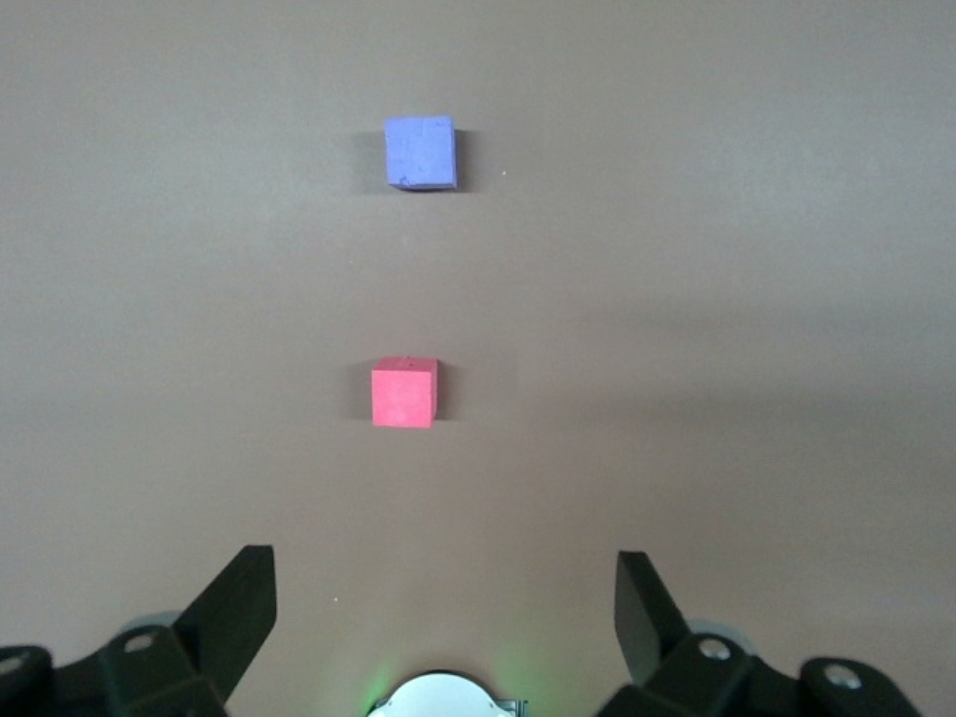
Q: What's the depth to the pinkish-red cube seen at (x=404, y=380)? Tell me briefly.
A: It's 578 millimetres away.
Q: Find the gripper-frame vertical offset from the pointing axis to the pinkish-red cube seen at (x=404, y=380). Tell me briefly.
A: Roughly 11 millimetres up.
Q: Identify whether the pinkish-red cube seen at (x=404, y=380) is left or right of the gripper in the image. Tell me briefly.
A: From what I can see, left.
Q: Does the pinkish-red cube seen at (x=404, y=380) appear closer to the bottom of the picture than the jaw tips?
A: No.
